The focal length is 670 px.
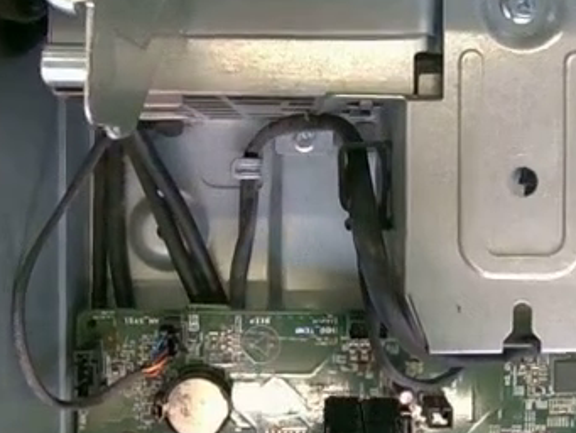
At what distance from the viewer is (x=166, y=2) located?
0.119 m

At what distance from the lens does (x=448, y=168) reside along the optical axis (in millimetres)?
136

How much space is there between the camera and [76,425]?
8.92 inches

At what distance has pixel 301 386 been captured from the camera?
0.224 metres

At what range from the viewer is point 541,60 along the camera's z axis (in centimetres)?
13.3

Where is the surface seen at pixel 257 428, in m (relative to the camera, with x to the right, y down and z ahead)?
(-0.010, 0.069, 0.225)

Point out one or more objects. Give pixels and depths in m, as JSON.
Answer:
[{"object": "metal drive bracket", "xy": [517, 141], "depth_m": 0.134}]

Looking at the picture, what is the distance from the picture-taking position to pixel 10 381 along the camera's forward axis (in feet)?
0.597

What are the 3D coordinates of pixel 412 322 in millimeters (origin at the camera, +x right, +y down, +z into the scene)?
(27, 22, 144)

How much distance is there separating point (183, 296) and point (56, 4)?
172 millimetres

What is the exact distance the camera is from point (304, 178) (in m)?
0.232

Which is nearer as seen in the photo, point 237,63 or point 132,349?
point 237,63

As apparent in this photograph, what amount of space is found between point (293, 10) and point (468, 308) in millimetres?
70

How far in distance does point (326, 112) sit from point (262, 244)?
0.235 ft

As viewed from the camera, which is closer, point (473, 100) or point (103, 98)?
point (103, 98)

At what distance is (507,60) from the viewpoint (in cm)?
13.3

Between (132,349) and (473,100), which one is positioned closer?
(473,100)
